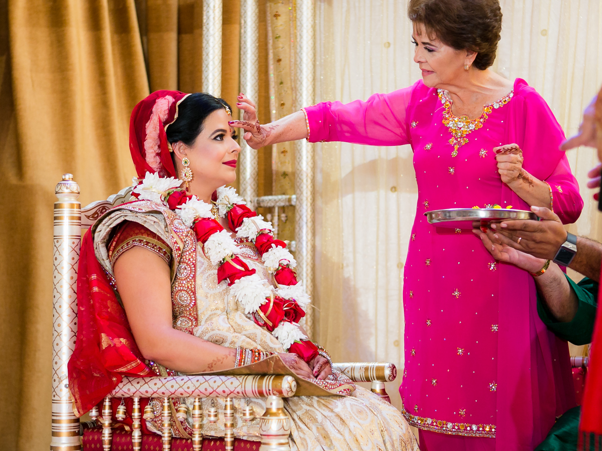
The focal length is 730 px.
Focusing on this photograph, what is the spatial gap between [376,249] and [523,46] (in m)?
1.20

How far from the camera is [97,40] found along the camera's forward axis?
378cm

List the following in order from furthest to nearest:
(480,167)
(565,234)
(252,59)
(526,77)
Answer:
(252,59) > (526,77) > (480,167) > (565,234)

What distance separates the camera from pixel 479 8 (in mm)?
2408

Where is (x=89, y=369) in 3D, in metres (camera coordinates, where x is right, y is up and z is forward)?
(-0.60, -0.41, 2.10)

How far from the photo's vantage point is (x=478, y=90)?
2.51 meters

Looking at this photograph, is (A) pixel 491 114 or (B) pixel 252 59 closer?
(A) pixel 491 114

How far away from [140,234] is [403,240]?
1739mm

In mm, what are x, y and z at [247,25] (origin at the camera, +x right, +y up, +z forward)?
(-283, 1055, 3854)

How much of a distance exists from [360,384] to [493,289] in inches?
39.2

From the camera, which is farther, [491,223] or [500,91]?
[500,91]

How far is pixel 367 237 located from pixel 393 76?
0.82m

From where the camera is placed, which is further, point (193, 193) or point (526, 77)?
point (526, 77)

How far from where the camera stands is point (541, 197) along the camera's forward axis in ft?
7.56

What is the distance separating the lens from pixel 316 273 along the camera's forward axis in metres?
3.80

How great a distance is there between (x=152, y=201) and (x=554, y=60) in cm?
198

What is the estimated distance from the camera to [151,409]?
6.89ft

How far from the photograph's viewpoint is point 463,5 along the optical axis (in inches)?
94.7

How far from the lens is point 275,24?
3974 mm

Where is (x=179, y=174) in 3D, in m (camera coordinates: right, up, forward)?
(-0.41, 0.18, 2.51)

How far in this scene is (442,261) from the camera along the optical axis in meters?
2.48

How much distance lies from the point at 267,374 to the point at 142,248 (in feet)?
1.71

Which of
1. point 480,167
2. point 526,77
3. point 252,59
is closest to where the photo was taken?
point 480,167
